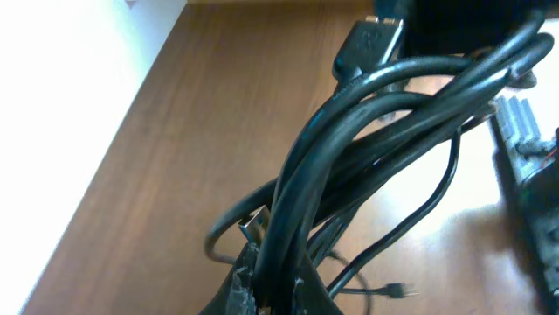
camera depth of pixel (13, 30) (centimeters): 40.4
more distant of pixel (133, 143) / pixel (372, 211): pixel (133, 143)
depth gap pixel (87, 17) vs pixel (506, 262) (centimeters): 12.3
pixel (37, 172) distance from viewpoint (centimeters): 45.1
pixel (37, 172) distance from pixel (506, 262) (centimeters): 71.8
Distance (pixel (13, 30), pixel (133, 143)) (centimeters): 24.8
